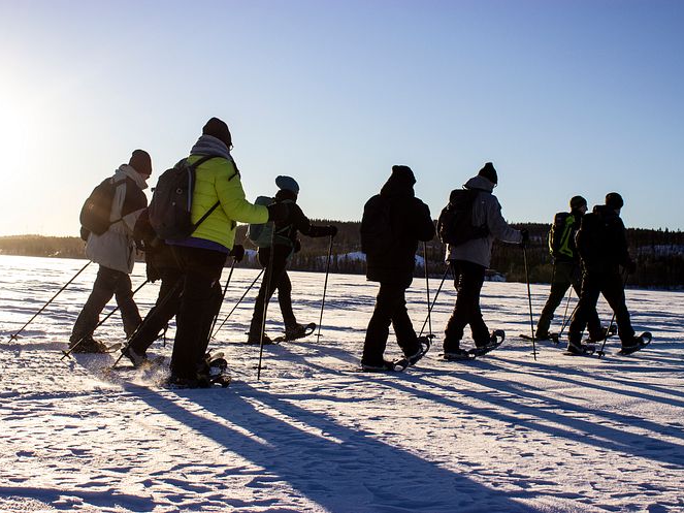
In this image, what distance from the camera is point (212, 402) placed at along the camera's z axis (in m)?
4.16

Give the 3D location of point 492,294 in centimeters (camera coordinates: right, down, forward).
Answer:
(469, 119, 2200)

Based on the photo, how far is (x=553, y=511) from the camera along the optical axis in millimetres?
2364

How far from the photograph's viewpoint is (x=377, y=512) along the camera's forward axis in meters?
2.32

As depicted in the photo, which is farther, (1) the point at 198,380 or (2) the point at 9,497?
(1) the point at 198,380

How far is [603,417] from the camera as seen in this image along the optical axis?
3973mm

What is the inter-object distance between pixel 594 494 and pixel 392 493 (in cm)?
73

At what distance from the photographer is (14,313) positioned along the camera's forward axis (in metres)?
9.40

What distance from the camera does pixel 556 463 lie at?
9.73 feet

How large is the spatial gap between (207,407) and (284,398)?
550mm

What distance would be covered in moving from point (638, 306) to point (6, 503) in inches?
724

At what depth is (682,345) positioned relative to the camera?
877cm

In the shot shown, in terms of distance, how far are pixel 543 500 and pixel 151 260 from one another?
13.1 ft

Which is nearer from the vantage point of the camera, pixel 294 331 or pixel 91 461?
pixel 91 461

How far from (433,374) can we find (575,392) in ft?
3.98

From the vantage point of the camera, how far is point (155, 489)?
8.06ft

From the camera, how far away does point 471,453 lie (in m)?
3.11

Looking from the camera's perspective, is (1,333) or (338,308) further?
(338,308)

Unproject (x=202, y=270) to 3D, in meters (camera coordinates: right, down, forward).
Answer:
(-0.91, 0.09, 4.56)

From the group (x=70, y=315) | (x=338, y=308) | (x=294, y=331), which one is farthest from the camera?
(x=338, y=308)

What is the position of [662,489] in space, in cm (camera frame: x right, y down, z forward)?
(119, 87, 264)

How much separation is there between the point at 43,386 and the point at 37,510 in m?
2.41

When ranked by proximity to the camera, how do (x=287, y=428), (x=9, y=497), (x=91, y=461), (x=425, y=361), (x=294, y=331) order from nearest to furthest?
(x=9, y=497) < (x=91, y=461) < (x=287, y=428) < (x=425, y=361) < (x=294, y=331)
